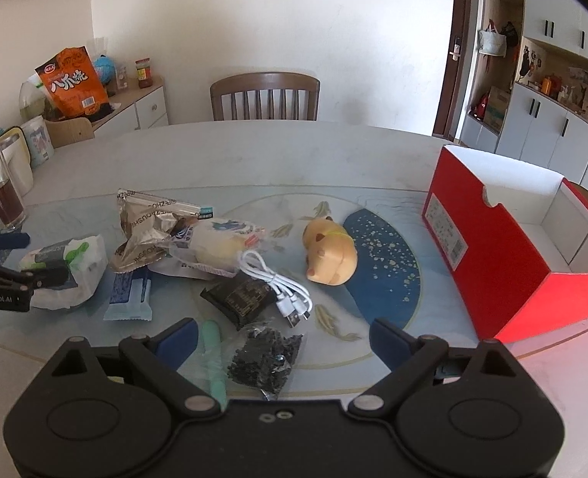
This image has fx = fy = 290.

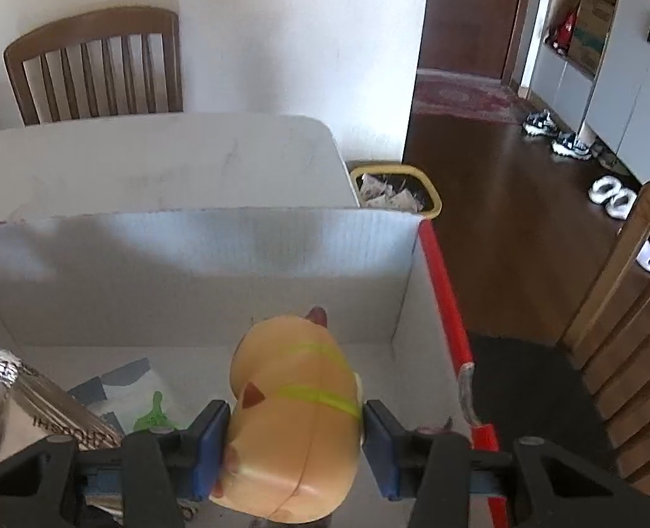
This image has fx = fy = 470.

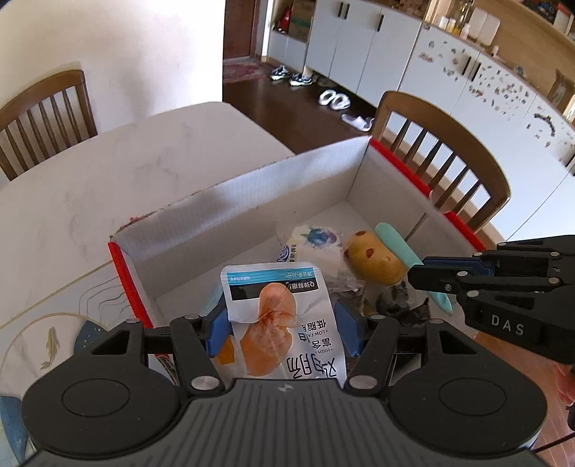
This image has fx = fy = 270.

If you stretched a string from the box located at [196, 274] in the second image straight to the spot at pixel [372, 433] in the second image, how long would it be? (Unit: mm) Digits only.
171
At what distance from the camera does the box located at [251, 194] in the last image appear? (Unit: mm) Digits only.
233
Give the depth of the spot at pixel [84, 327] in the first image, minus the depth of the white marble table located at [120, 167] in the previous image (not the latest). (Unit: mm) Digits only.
-244
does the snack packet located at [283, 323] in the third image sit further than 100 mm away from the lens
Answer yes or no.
Yes
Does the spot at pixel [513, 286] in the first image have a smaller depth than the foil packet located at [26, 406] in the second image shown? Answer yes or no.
No
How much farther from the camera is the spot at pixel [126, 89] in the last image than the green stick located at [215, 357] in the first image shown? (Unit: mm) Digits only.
626
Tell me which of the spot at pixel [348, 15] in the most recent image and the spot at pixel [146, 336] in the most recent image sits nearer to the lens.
spot at pixel [146, 336] in the most recent image
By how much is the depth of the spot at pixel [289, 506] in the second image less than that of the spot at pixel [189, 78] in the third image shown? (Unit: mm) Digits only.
860
